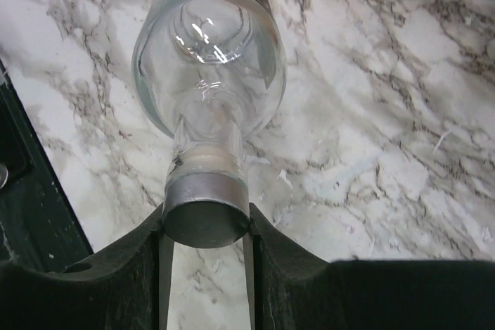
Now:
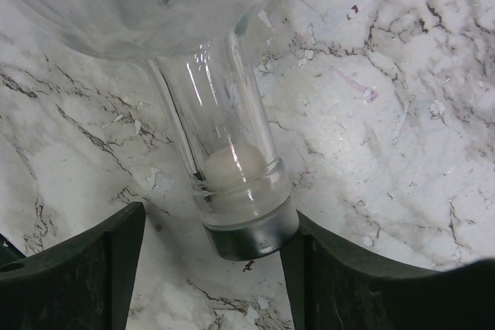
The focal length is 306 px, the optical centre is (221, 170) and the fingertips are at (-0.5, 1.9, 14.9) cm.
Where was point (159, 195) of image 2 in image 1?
[218, 278]
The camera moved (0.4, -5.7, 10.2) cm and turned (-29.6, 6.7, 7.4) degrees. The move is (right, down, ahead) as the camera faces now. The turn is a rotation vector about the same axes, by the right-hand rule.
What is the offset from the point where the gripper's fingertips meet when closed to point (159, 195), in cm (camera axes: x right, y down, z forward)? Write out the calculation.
In image 1: (218, 278)
Lens distortion: small
With the camera's turn undone = (218, 278) rotated by (29.6, -6.7, -7.4) degrees = (185, 117)
Parallax in y = 117 - 195 = -78 px
Pixels from centre = 117 - 170 = -53 px
Depth = (focal length * move down - pixels from centre * move ahead) / parallax = (306 * (-5.7) - (-53) * 10.2) / (-78) = (-1744.2 - (-540.6)) / (-78) = -1203.6 / (-78) = 15.4 cm
Right of the camera = (x - centre x) * depth / focal length = (159 - 221) * 15.4 / 306 = -3.1 cm
Down from the camera = (y - centre y) * depth / focal length = (195 - 170) * 15.4 / 306 = 1.3 cm
Offset = (right, down, depth) - fingertips = (-3.1, 1.3, 15.4) - (-0.5, 1.9, 14.9) = (-2.6, -0.6, 0.5) cm
Would the fingertips close on that exact spot? maybe
